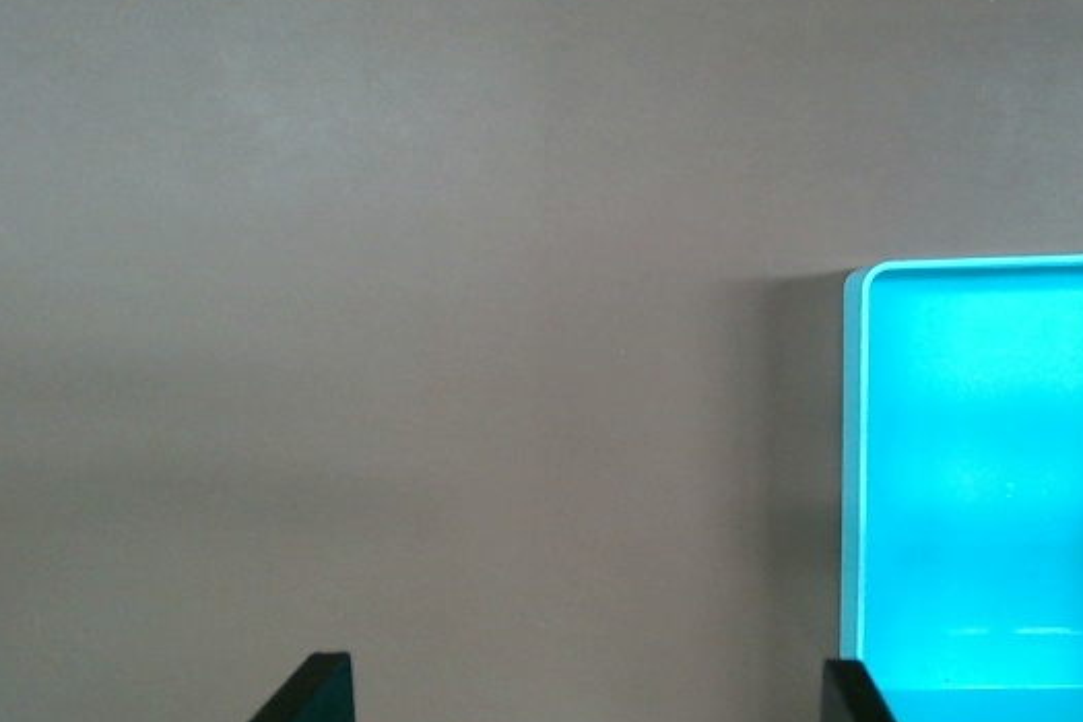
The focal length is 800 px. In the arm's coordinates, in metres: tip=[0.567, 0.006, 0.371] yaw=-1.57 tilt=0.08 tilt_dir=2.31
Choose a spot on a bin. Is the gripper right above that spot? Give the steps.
Bin: pixel (855, 467)
Spot straight below the gripper: (662, 377)
Gap right in the picture: about 0.113 m
Gap up in the picture: about -0.039 m
Picture right, in the arm's axes = (cos(yaw), sin(yaw)) = (cos(-1.57), sin(-1.57)) = (0.001, -1.000)
Picture up, in the arm's axes = (-sin(yaw), cos(yaw)) = (1.000, 0.001)
Move = gap right * picture right + gap up * picture up = 0.113 * (0.001, -1.000) + (-0.039) * (1.000, 0.001) = (-0.039, -0.113) m
Goal = tip + move = (0.567, 0.006) + (-0.039, -0.113) = (0.528, -0.107) m
Distance to move = sqrt((-0.039)^2 + (-0.113)^2) = 0.120 m
Lined up (within 0.02 m)? 0.120 >= 0.02, so no
